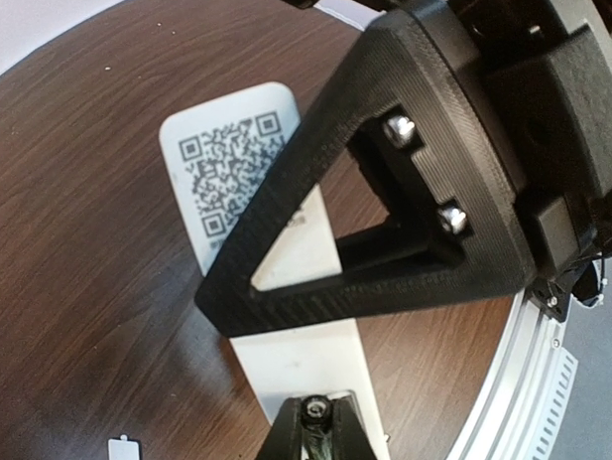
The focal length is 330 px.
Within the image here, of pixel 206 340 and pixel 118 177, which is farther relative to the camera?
pixel 118 177

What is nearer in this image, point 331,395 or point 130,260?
point 331,395

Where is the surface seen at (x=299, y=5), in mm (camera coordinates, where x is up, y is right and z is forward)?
(68, -2, 86)

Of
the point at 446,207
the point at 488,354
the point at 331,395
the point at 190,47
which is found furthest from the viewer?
the point at 190,47

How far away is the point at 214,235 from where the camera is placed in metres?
0.081

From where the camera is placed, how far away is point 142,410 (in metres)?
0.200

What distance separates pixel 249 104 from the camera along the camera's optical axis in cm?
7.5

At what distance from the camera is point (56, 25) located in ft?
1.187

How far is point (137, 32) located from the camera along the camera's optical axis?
375mm

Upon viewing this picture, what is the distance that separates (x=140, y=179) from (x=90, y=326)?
5.39 inches

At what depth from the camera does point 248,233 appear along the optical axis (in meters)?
0.074

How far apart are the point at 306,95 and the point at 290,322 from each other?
335 millimetres

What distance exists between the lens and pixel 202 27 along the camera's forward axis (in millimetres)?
398

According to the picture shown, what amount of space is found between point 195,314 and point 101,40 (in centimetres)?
40.7

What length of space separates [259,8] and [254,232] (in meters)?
0.510

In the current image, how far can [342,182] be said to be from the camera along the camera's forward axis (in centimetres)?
31.9

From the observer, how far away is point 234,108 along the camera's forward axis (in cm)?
7.5

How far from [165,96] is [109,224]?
0.159 m

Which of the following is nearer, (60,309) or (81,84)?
(60,309)

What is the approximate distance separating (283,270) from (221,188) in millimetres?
25

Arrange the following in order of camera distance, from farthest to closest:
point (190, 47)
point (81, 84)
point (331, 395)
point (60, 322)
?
point (190, 47) > point (81, 84) > point (60, 322) > point (331, 395)

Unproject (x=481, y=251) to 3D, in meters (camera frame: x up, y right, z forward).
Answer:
(-0.004, 0.037, 0.064)

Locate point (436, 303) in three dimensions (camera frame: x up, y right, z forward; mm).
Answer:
(-17, 30, 71)
